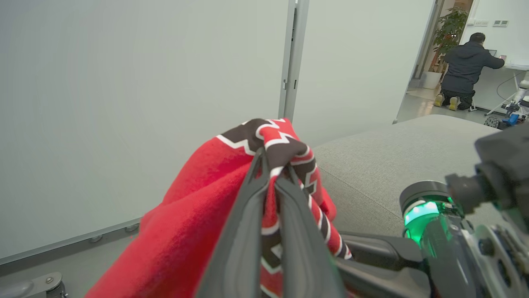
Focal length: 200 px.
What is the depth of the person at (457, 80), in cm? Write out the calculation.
Physical span ≈ 99.7 cm
Endpoints: (437, 106), (483, 48)
Span in the image = √((483 - 437)² + (106 - 48)²) = 74 px
Distance = focal length · physical span / span in the image = 200 · 99.7 / 74 = 269.5 cm
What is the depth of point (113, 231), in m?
0.652
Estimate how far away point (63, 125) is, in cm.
43.8
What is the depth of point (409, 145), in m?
0.596
